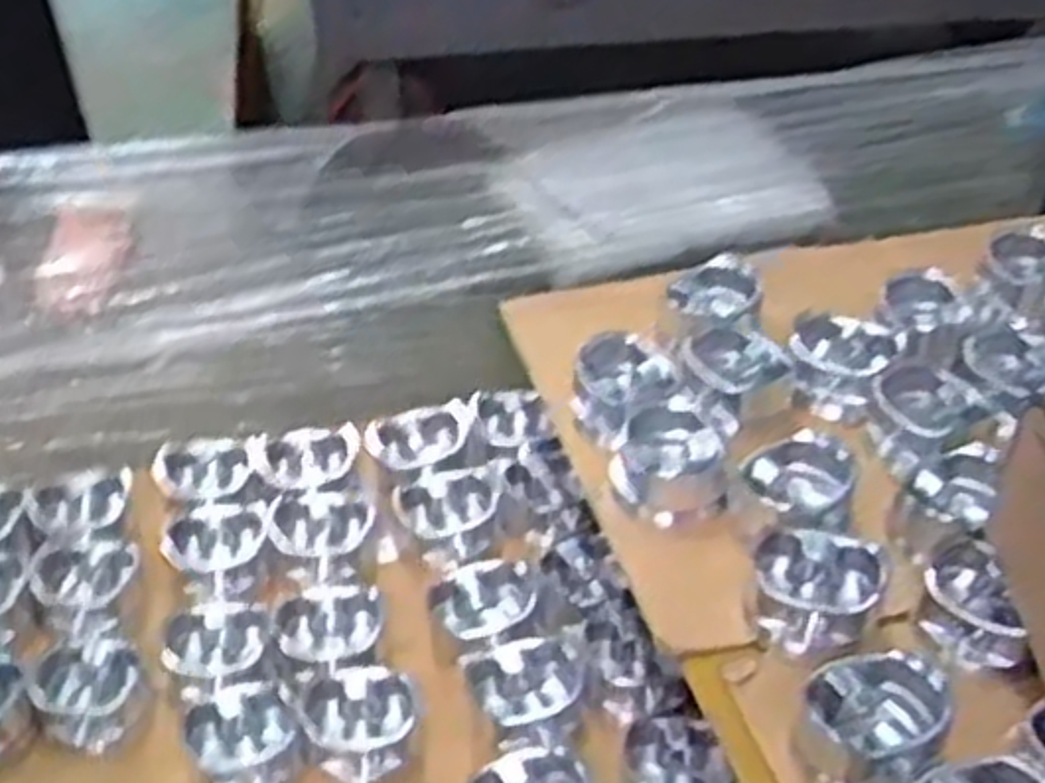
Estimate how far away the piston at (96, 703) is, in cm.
89.9
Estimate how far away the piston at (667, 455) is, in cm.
86.8
